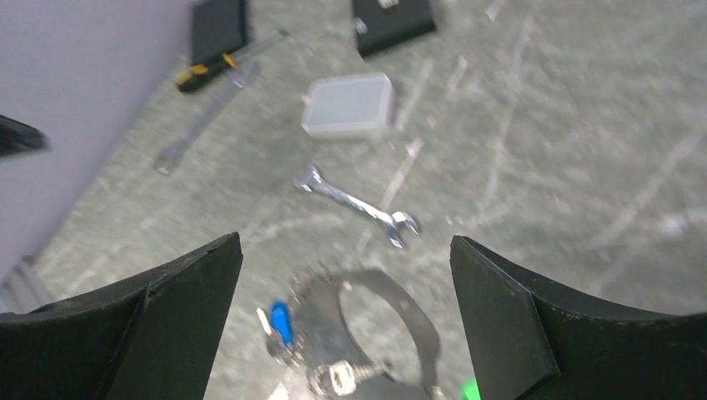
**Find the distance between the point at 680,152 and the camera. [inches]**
11.9 in

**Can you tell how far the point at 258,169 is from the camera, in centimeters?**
47.7 cm

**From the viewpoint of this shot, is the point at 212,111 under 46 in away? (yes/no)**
yes

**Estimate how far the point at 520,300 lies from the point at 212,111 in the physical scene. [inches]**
22.1 in

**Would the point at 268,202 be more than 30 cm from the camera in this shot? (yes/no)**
yes

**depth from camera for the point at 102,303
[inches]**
3.1 in

